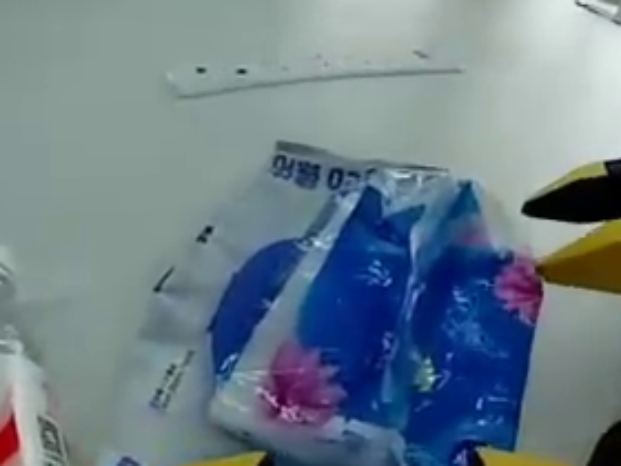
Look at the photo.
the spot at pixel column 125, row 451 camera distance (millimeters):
133
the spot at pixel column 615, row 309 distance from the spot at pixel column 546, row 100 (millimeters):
285
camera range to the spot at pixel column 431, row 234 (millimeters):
188
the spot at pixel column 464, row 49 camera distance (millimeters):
496
